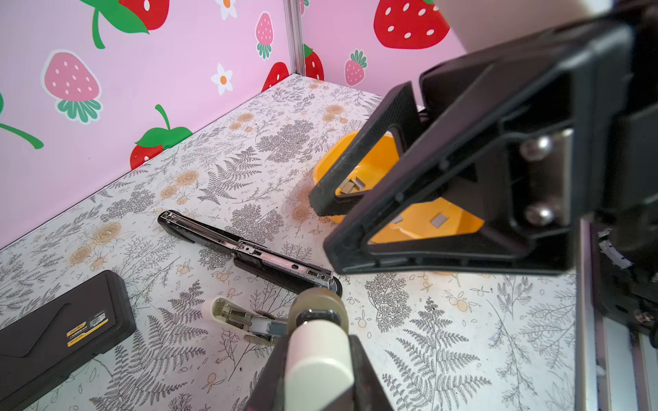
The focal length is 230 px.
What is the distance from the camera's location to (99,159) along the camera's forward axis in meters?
0.442

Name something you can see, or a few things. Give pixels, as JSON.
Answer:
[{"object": "yellow tray", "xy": [377, 160]}]

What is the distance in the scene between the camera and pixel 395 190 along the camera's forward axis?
2.90 inches

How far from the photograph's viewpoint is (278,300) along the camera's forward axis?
290 mm

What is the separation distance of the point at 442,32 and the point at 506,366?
23.23 inches

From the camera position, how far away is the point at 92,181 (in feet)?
1.460

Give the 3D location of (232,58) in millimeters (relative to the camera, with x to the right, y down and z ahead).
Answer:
(-220, -373, 582)

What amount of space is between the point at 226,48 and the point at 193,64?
96 mm

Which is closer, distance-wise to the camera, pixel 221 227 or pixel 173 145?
pixel 221 227

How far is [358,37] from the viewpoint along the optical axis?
0.613 meters

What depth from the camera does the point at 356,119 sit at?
0.538 metres

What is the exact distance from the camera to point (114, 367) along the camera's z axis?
253 mm

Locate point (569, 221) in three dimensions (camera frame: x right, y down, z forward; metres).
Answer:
(0.074, 0.002, 0.068)

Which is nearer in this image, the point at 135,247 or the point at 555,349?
the point at 555,349

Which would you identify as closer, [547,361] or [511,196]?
[511,196]

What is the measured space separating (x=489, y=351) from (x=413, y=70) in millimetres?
589

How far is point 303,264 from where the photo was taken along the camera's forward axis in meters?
0.284

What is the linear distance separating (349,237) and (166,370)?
0.285 metres
